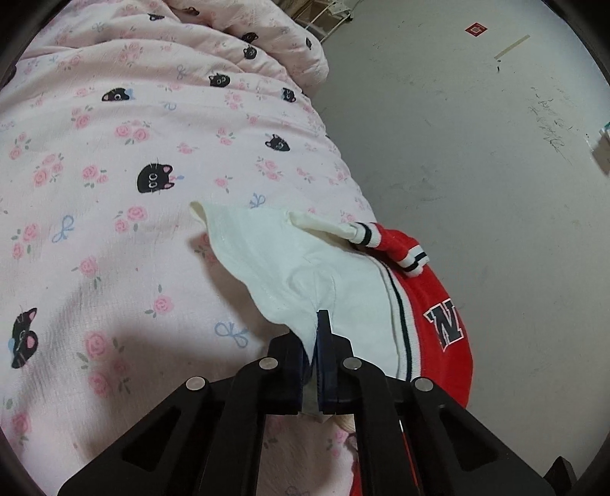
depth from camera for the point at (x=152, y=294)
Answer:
95 millimetres.
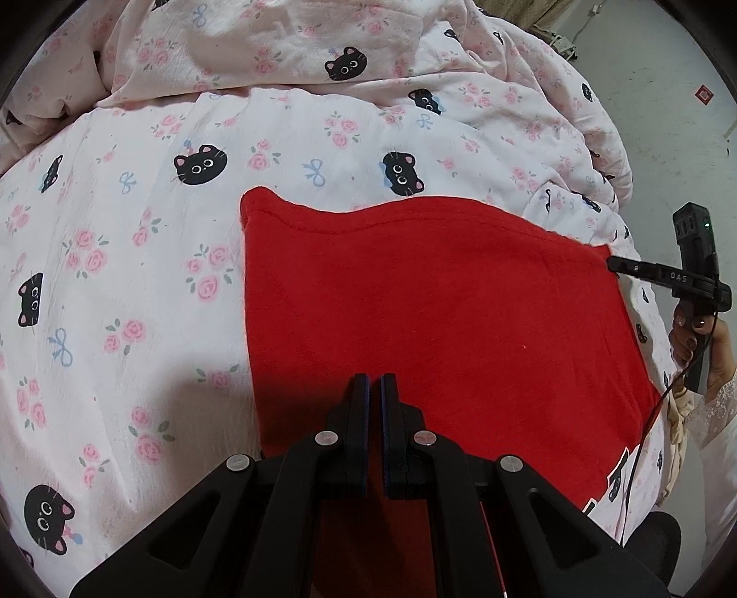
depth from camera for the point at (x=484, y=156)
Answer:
194 millimetres.
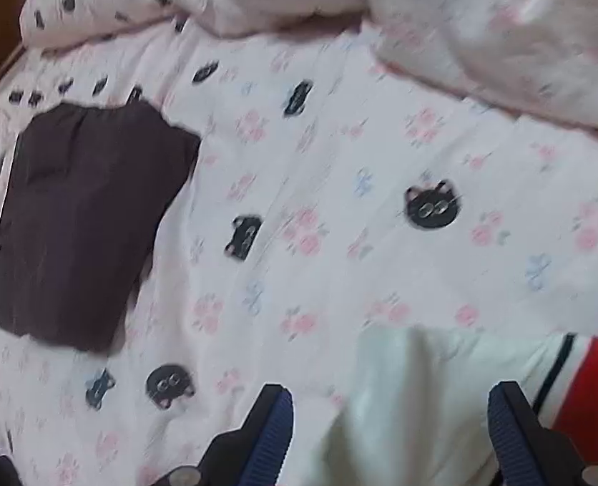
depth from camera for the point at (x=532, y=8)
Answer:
160 millimetres.
